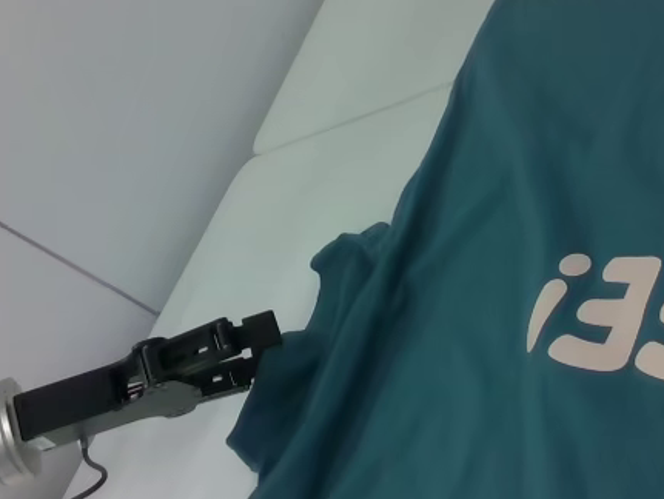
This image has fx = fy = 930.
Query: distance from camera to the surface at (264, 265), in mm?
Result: 718 millimeters.
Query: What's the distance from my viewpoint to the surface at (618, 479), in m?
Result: 0.340 meters.
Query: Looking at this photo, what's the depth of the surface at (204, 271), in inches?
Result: 32.4 inches.
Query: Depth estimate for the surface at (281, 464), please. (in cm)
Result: 50.0 centimeters.
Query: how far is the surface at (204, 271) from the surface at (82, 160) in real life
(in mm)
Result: 160 millimeters.
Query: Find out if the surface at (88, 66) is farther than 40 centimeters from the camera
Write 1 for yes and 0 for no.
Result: 1
